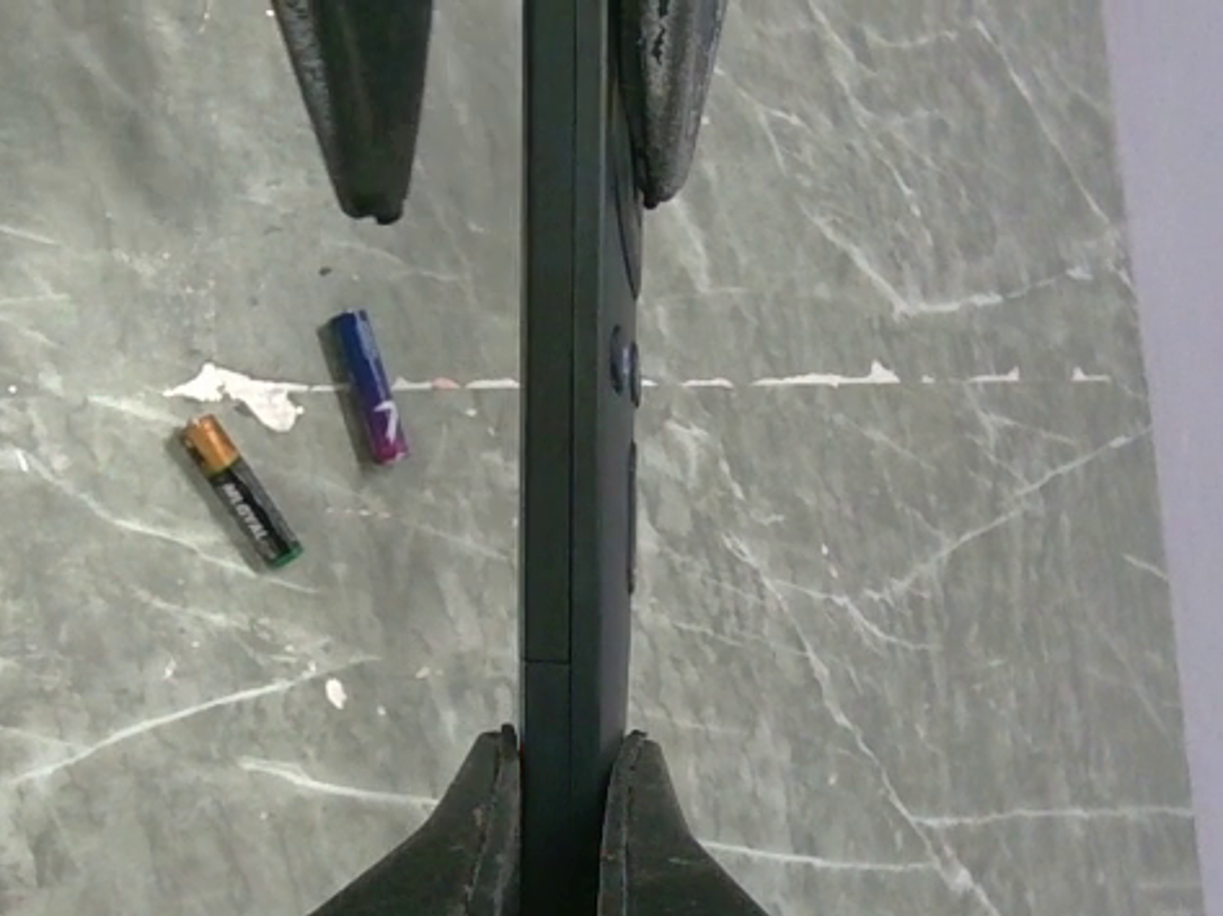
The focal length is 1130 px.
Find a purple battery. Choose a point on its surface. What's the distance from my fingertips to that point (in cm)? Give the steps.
Where the fingertips would meet: pixel (574, 757), depth ≈ 14.9 cm
Purple battery: pixel (350, 324), depth ≈ 31.0 cm
Ahead = object depth − fingertip depth = 31.0 − 14.9 = 16.1 cm
Right of the fingertips ≈ -6.8 cm
Down from the fingertips ≈ -9.9 cm
Distance = √(ahead² + right² + down²) = √(16.1² + (-6.8)² + (-9.9)²) = 20.1 cm
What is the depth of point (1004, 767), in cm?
55.1
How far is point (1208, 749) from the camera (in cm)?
69.8
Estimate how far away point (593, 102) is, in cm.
12.2
